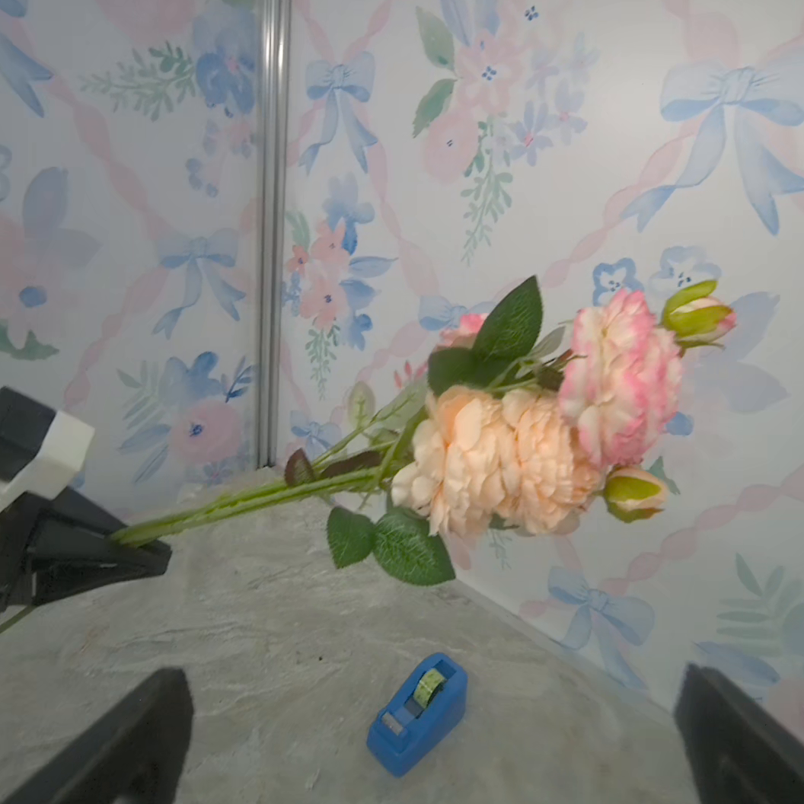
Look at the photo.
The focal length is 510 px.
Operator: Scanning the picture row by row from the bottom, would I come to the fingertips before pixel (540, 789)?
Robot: nope
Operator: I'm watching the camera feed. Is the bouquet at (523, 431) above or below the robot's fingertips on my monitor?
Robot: above
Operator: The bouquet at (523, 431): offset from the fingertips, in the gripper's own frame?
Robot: 3.3 centimetres right, 2.1 centimetres down and 13.1 centimetres forward
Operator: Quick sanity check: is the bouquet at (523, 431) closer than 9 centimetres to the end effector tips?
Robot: nope
